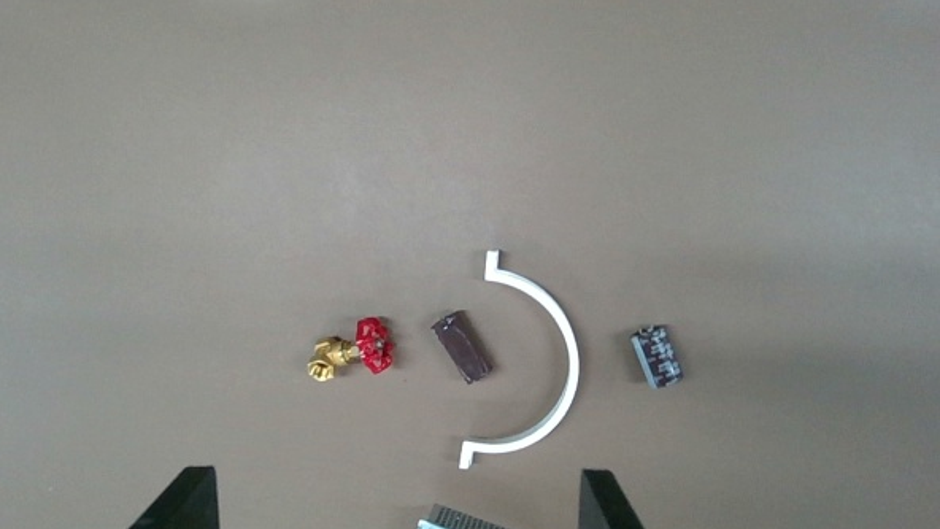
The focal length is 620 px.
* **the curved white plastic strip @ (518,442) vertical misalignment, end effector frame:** 12 centimetres down
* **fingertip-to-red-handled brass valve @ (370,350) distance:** 38 centimetres
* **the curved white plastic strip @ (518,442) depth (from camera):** 54 centimetres
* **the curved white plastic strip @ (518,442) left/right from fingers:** 8 centimetres right
